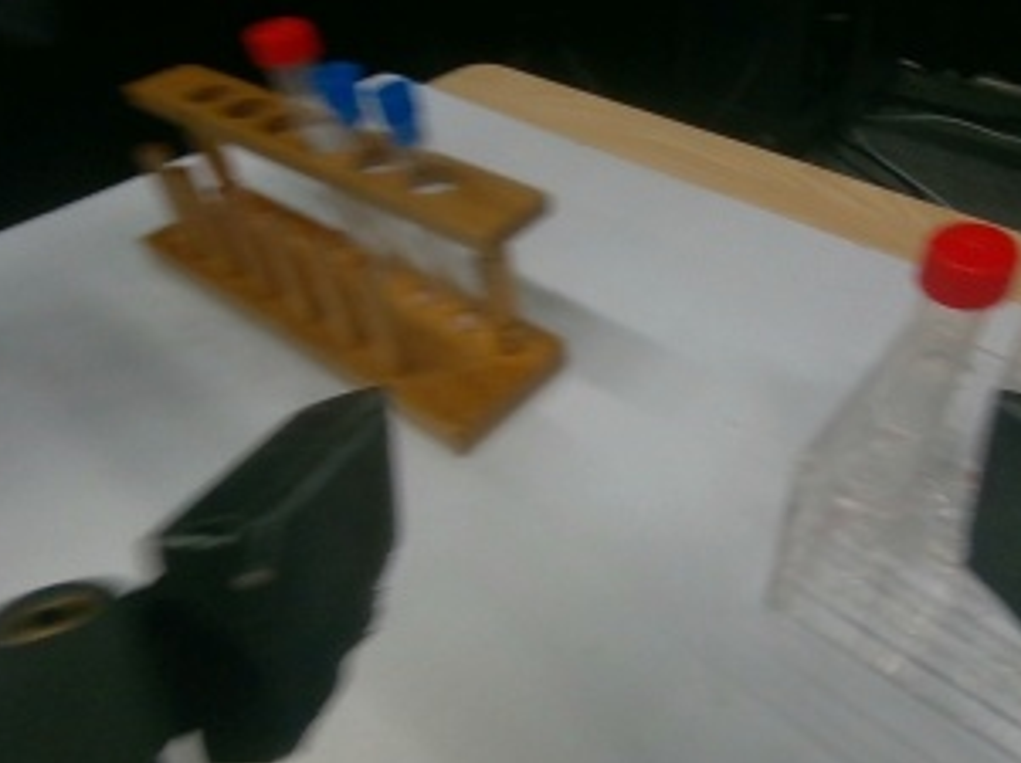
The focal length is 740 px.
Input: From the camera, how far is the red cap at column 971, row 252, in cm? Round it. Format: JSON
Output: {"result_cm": 16}
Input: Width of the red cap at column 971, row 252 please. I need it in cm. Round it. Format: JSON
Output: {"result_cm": 2}
